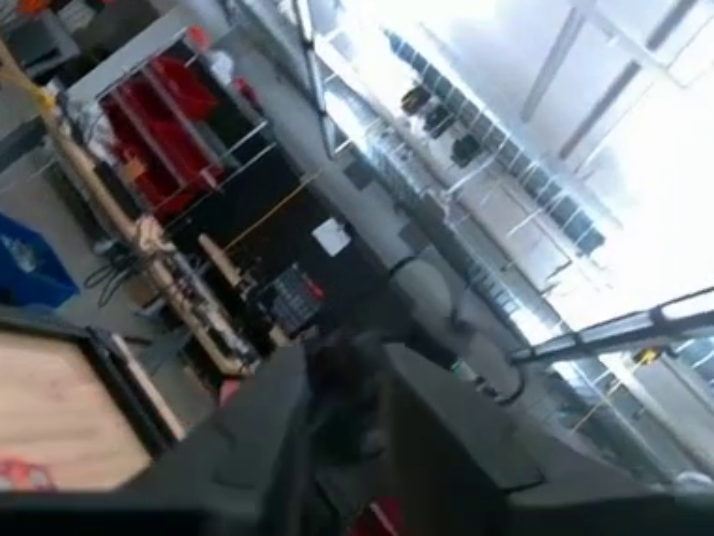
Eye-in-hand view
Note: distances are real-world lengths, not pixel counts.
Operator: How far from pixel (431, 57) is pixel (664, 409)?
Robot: 3.01 m
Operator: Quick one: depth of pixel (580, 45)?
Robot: 3.47 m
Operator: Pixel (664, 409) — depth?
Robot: 4.58 m
